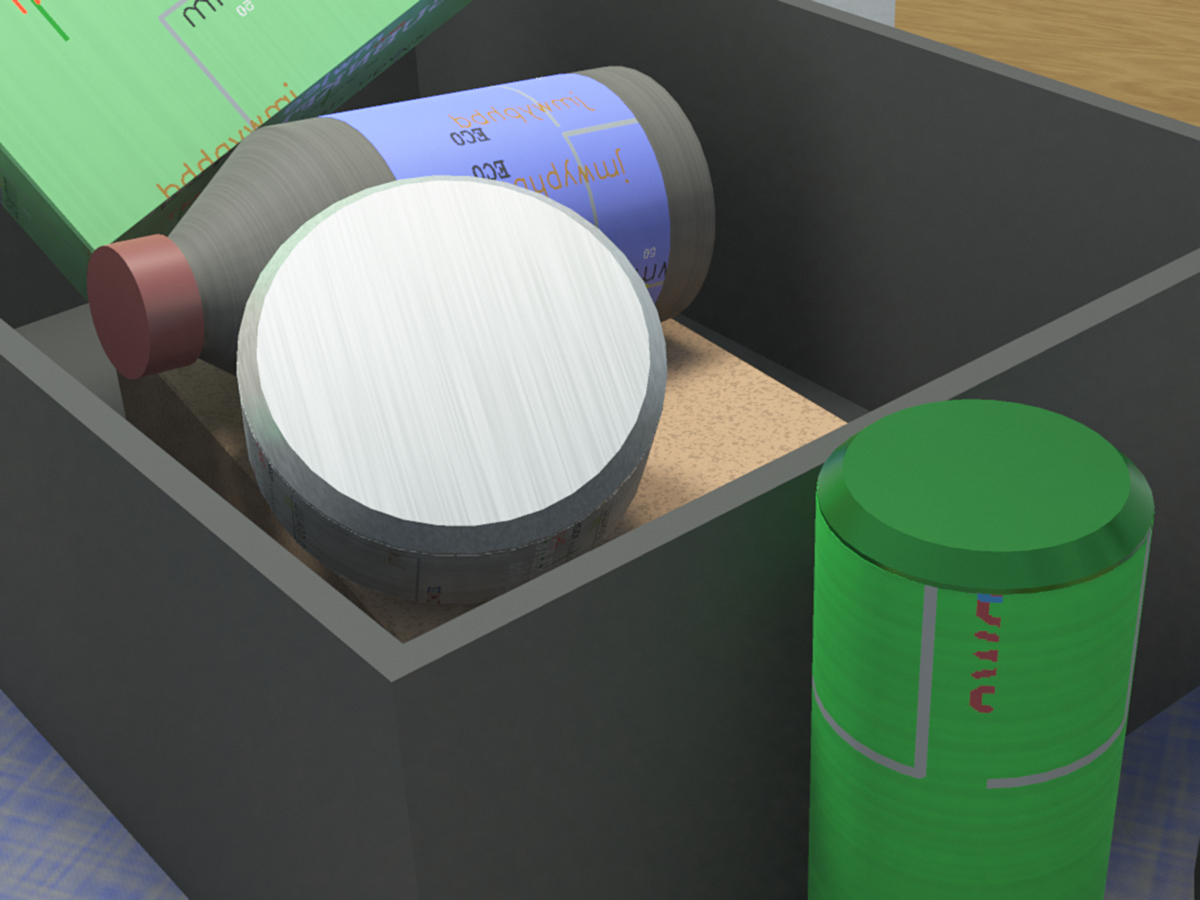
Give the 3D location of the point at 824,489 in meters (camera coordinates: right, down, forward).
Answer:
(0.036, 0.006, 0.310)

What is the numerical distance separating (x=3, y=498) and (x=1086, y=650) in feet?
0.788

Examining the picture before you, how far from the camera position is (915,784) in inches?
12.24

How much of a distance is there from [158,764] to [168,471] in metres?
0.086

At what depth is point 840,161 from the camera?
1.800 ft

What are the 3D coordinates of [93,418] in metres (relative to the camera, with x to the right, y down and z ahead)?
(-0.095, -0.006, 0.361)

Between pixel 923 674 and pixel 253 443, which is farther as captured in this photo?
pixel 253 443

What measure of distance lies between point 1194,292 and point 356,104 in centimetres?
38.2

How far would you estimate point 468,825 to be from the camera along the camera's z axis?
0.315 m

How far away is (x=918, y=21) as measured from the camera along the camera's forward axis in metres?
2.913

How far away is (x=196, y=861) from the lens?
40.6 centimetres

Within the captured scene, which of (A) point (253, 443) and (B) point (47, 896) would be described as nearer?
(A) point (253, 443)

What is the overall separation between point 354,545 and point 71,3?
0.161 metres

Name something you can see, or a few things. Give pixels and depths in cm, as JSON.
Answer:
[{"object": "can", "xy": [449, 387], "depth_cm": 37.5}]

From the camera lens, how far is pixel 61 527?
395 millimetres

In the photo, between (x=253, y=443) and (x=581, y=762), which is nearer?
(x=581, y=762)

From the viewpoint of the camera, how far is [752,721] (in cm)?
35.4

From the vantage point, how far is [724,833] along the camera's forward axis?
0.363 m
